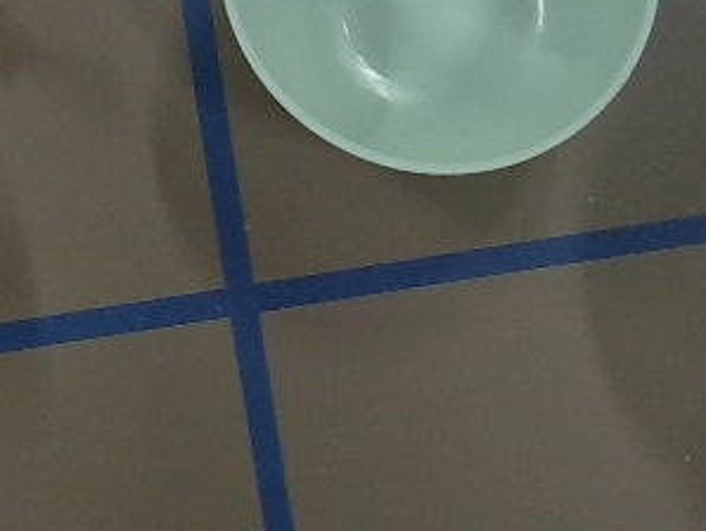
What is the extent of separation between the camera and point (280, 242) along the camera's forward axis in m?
0.382

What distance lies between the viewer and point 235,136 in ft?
1.260

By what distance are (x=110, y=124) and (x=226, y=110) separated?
1.60 inches

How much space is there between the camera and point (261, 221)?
38.2 cm

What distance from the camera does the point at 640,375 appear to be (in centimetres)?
38.5

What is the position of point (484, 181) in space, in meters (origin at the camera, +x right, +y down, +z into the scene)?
(0.046, -0.030, 0.387)

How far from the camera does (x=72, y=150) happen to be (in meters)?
0.381

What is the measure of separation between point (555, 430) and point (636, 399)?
3.0 cm

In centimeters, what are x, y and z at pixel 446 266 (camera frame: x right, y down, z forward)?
(3.3, 0.0, 38.4)

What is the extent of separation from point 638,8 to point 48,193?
0.204 metres

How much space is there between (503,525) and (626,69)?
0.519 feet

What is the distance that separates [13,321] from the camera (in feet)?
1.231

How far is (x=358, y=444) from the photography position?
0.378m

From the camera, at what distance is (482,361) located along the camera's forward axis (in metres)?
0.382

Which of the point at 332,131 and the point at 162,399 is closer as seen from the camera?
the point at 332,131

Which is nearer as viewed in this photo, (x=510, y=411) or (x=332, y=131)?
(x=332, y=131)

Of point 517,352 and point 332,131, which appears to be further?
point 517,352

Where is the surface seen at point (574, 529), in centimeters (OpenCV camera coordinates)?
(7.6, 9.1, 38.0)

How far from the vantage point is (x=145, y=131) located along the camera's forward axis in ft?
1.255

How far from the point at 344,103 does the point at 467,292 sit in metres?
0.079

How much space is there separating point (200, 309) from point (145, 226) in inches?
1.36
